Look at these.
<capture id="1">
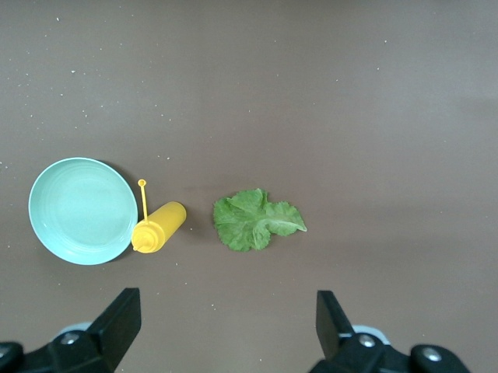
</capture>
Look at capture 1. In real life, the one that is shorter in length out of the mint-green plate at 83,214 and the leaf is the leaf.
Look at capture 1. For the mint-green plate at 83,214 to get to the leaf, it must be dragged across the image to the right.
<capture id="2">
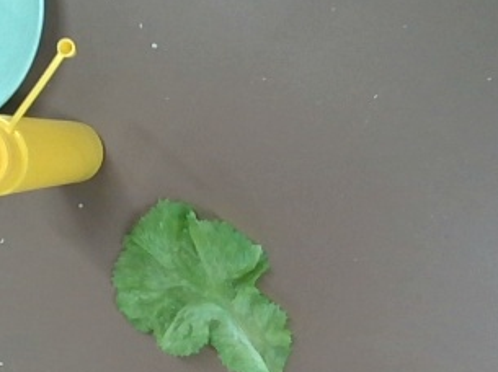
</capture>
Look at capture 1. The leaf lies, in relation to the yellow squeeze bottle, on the right side of it in the image.
